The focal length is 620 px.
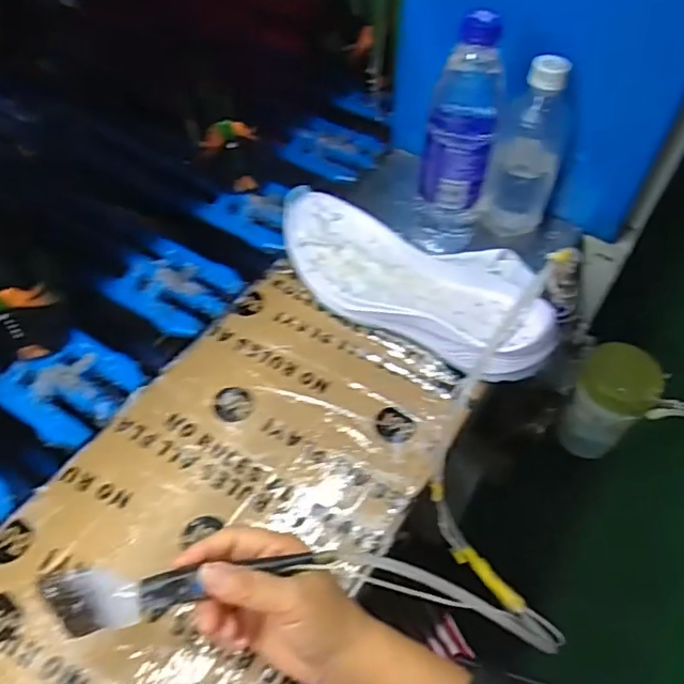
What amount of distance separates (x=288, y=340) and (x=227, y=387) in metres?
0.07

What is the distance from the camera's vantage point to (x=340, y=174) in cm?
77.7

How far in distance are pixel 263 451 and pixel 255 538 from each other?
0.11m

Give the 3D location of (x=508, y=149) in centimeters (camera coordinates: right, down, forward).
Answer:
(16.3, -18.9, 59.7)

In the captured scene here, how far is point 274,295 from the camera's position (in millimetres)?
592

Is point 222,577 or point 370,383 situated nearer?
point 222,577

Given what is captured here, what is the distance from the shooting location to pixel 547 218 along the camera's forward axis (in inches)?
26.77

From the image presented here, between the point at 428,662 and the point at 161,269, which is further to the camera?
the point at 161,269

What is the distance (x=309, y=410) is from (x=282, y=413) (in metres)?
0.02

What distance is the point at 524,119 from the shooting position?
56.6cm

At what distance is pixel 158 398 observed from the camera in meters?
0.52

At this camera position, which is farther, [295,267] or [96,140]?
[96,140]

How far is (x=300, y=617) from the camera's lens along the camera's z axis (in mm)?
358

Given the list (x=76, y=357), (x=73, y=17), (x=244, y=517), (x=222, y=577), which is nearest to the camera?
(x=222, y=577)

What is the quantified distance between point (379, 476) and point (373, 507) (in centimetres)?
2.5

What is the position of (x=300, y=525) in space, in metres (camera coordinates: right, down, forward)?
(-0.030, 0.135, 0.458)

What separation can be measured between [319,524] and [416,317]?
0.19 m

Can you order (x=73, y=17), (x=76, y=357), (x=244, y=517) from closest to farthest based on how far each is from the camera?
(x=244, y=517), (x=76, y=357), (x=73, y=17)

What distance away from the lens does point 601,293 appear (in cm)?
72.2

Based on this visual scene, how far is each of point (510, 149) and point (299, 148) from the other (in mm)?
303

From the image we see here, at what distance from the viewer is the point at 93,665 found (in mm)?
405

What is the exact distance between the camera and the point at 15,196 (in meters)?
0.71

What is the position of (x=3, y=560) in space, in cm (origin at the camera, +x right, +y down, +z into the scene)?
(-23.4, 15.2, 44.4)
